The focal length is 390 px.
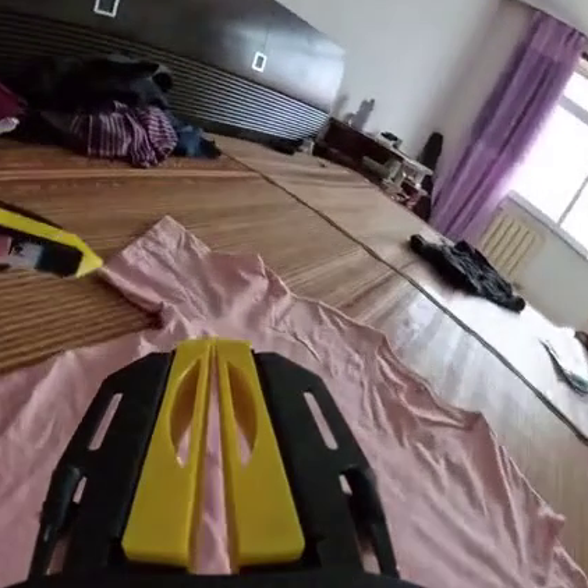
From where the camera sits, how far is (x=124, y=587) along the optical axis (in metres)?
0.04

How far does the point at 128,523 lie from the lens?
58 millimetres

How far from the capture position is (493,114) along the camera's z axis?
3001 mm

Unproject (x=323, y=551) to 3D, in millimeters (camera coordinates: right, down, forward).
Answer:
(7, 43, 58)

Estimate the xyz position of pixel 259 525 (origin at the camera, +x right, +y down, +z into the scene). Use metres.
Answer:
(-0.005, 0.041, 0.062)

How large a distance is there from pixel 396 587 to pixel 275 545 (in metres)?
0.02

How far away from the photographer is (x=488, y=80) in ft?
9.74

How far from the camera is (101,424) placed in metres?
0.08

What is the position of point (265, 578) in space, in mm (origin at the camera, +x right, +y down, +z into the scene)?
(-2, 41, 48)

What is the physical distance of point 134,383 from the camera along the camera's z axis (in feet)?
0.29

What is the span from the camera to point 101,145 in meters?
0.55

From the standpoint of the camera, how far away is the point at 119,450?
0.07 metres

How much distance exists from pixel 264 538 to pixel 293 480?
0.01 meters

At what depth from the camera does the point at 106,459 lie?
0.07 metres
